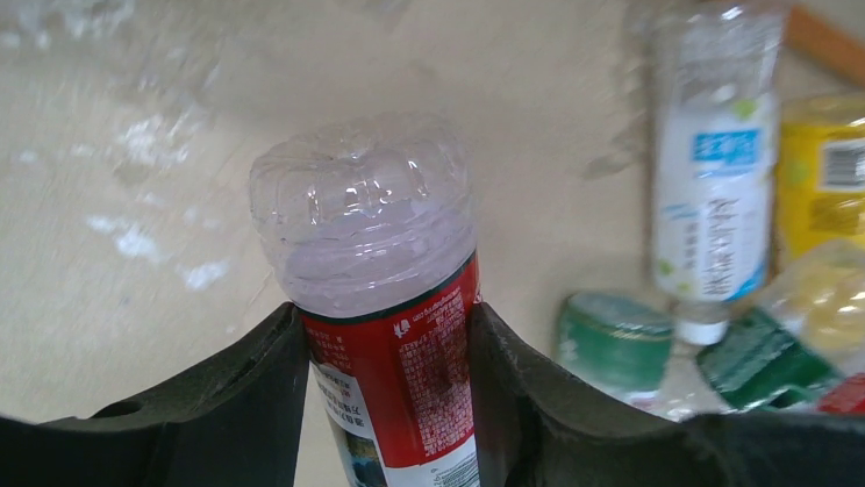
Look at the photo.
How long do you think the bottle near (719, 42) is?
170 mm, roughly.
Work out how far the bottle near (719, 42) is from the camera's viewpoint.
Approximately 260 mm.
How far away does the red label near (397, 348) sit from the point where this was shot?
Depth: 129 mm.
